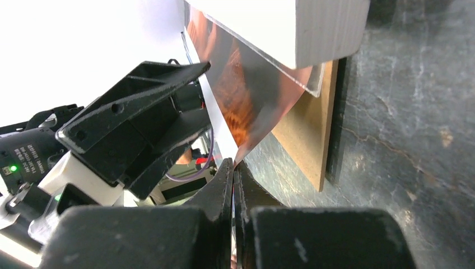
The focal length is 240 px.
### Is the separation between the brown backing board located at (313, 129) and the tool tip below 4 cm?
no

